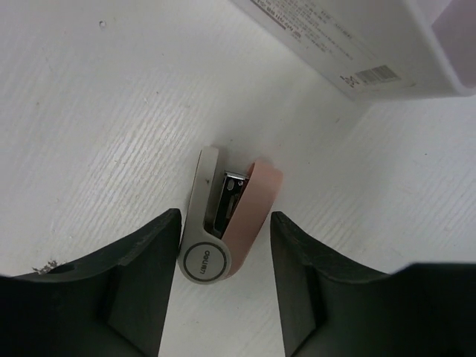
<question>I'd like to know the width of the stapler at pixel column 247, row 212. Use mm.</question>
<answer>~35 mm</answer>
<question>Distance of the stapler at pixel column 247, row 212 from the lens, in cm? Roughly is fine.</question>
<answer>~13 cm</answer>
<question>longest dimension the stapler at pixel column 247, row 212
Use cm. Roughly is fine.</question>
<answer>~5 cm</answer>
